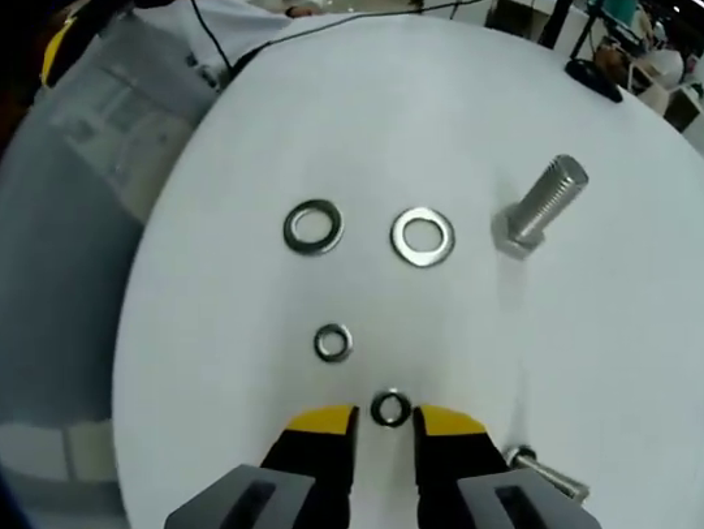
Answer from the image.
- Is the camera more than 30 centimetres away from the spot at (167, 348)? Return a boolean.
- False
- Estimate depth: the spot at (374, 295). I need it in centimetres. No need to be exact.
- 14 centimetres or so.
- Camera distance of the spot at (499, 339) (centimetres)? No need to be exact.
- Roughly 12 centimetres.
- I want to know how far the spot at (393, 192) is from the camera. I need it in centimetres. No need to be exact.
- That's 16 centimetres.
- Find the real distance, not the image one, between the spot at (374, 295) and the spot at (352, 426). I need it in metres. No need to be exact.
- I'd say 0.07 metres.
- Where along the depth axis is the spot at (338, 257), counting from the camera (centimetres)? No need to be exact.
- It's roughly 15 centimetres from the lens.
